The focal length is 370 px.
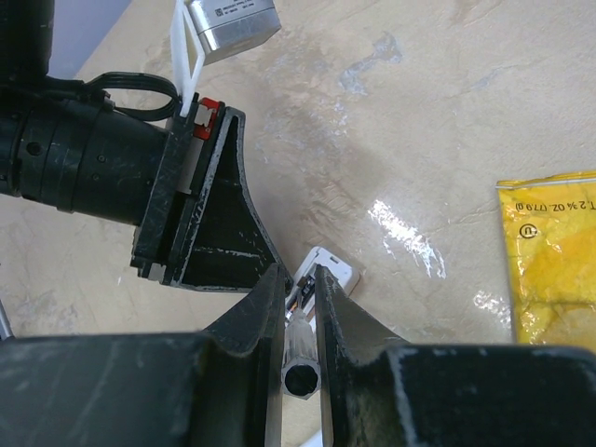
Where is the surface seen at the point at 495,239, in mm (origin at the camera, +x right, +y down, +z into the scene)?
(120, 7, 229)

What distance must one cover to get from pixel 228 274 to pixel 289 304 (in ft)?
0.185

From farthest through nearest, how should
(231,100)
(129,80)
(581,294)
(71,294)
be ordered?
(71,294), (231,100), (581,294), (129,80)

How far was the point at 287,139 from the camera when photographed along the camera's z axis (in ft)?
1.021

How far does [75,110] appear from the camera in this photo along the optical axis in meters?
0.168

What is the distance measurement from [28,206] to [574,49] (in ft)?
1.836

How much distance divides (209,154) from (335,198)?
0.394 ft

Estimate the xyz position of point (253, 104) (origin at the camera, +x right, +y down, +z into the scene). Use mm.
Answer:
(-47, -114, 335)

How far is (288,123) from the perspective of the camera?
0.315 metres

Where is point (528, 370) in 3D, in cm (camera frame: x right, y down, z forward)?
(2.0, 1.3, 3.2)

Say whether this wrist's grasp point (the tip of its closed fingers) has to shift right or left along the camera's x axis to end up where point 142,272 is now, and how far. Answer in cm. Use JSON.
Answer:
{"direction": "left", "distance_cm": 7.7}

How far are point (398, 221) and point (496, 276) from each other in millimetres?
71

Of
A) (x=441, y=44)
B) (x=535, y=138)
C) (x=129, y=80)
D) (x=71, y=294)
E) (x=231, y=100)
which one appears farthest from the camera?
(x=71, y=294)

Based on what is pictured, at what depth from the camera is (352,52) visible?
1.005 feet

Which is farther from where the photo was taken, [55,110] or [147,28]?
[147,28]

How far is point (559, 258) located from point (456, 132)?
10.6cm

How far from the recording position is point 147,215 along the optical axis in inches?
6.83

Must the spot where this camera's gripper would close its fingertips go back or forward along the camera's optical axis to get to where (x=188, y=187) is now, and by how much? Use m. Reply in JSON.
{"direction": "forward", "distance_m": 0.035}

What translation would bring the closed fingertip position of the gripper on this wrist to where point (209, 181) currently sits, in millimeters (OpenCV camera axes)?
(-47, -42, 38)

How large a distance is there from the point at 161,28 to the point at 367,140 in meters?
0.303

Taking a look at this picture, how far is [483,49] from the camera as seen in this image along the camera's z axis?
26.2 cm

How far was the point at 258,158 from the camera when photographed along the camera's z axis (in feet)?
1.044

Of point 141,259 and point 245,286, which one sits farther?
point 245,286

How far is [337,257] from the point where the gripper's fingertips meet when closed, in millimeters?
115

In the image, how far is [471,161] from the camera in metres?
0.246

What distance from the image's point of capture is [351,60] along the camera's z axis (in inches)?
12.01

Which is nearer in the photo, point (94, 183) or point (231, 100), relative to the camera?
point (94, 183)
